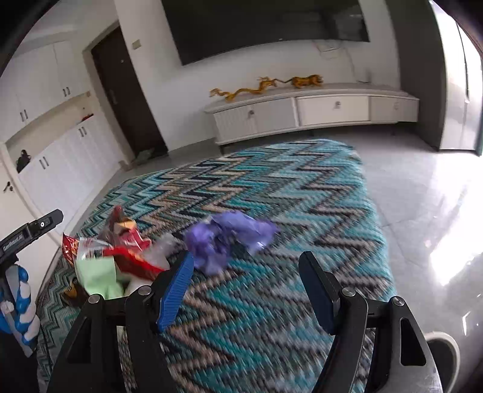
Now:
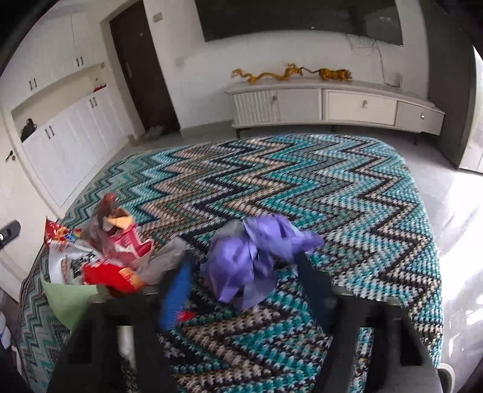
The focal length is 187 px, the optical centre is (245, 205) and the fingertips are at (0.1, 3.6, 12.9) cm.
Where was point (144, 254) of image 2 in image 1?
[145, 248]
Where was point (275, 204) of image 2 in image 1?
[235, 203]
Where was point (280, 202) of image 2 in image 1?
[239, 201]
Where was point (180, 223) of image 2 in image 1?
[169, 225]
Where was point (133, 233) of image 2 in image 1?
[136, 233]
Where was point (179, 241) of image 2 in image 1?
[169, 234]
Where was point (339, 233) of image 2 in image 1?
[281, 216]
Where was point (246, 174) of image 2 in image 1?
[215, 185]
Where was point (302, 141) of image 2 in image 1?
[259, 152]
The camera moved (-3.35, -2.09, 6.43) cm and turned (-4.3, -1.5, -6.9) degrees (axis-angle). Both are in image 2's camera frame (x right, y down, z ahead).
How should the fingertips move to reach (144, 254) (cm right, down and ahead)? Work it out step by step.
Match in image 1: (145, 248)
Lens distortion: large, but it mostly cancels out here
Corrected for the turn = (145, 248) rotated by (4.3, 1.5, 6.9) degrees = (149, 221)
Shift in y = 221 − 254 = -33 px
Pixels from centre = 221 − 205 = 16 px
Depth = (focal length × move down − pixels from centre × move ahead) ÷ shift = (187 × (-2.09) − 16 × 6.43) ÷ (-33) = (-390.83 − 102.88) ÷ (-33) = -493.71 ÷ (-33) = 15.0 cm
Right of the camera ≈ -9.4 cm
Down from the camera ≈ 4.6 cm
From the fingertips = (right, down, depth) − fingertips = (-9.4, 4.6, 15.0) − (0.1, 3.6, 12.9) = (-9.5, 1.0, 2.1) cm
Is that point where the fingertips would close? no
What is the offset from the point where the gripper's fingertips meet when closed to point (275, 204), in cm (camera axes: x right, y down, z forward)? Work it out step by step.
Match in image 1: (235, 203)
Lens distortion: small
Corrected for the turn = (235, 203) rotated by (4.3, 1.5, 6.9) degrees = (241, 188)
Shift in x = 241 − 275 = -34 px
Pixels from centre = 241 − 245 = -4 px
Depth = (focal length × move right − pixels from centre × move ahead) ÷ shift = (187 × (-3.35) − (-4) × 6.43) ÷ (-34) = (-626.45 − (-25.72)) ÷ (-34) = -600.73 ÷ (-34) = 17.7 cm
Right of the camera = (x − centre x) × depth ÷ focal length = (275 − 245) × 17.7 ÷ 187 = 2.8 cm
Down from the camera = (y − centre y) × depth ÷ focal length = (204 − 205) × 17.7 ÷ 187 = -0.1 cm
From the fingertips = (right, down, depth) − fingertips = (2.8, -0.1, 17.7) − (0.1, 3.6, 12.9) = (2.7, -3.7, 4.8) cm
Is that point where the fingertips would close? no
